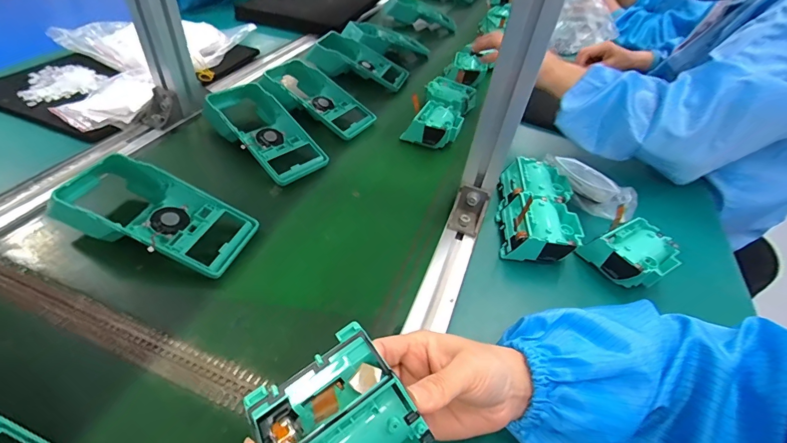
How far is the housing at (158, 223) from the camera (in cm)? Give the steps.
Edge pixels: (63, 183), (244, 247)
Actual size ≈ 19.6 cm
Apparent size = √((244 − 63)² + (247 − 183)²) = 192 px
Focal length ≈ 380 px
Depth = focal length × actual size / apparent size = 380 × 19.6 / 192 = 38.8 cm
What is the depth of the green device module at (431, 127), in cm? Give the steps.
Edge pixels: (412, 119), (457, 137)
Actual size ≈ 7.2 cm
Apparent size = √((457 − 412)² + (137 − 119)²) = 48 px
Depth = focal length × actual size / apparent size = 380 × 7.2 / 48 = 57.0 cm
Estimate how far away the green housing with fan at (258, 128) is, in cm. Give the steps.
Edge pixels: (221, 90), (307, 175)
Actual size ≈ 16.2 cm
Apparent size = √((307 − 221)² + (175 − 90)²) = 121 px
Depth = focal length × actual size / apparent size = 380 × 16.2 / 121 = 50.9 cm
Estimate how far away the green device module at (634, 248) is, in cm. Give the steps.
Edge pixels: (575, 251), (681, 263)
Actual size ≈ 11.6 cm
Apparent size = √((681 − 575)² + (263 − 251)²) = 107 px
Depth = focal length × actual size / apparent size = 380 × 11.6 / 107 = 41.2 cm
